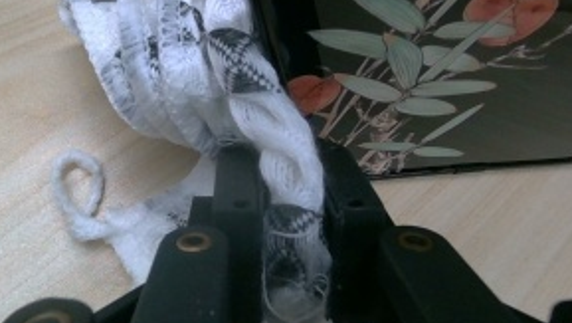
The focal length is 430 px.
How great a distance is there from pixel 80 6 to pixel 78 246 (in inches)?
2.45

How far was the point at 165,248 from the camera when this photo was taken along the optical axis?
6.6 centimetres

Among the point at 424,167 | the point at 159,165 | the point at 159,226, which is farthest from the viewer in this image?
the point at 424,167

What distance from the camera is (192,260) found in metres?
0.064

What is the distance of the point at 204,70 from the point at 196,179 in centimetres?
3.6

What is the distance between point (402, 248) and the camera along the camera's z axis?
0.072 metres

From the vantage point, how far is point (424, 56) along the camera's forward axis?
9.6cm

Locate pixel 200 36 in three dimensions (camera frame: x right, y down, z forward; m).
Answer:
(-0.017, -0.025, 0.084)

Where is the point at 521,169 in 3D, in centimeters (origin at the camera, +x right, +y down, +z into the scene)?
(8.7, 0.3, 17.0)

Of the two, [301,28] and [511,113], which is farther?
[511,113]

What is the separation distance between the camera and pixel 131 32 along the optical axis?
0.270 ft

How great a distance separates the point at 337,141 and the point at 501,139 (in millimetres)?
72

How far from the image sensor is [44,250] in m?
0.109

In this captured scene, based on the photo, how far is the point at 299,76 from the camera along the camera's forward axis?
85mm

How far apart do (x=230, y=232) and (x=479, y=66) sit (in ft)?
0.259

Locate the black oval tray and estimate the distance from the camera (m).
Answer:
(513, 58), 0.114 m

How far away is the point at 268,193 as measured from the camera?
8.4cm

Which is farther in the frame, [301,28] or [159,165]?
[159,165]
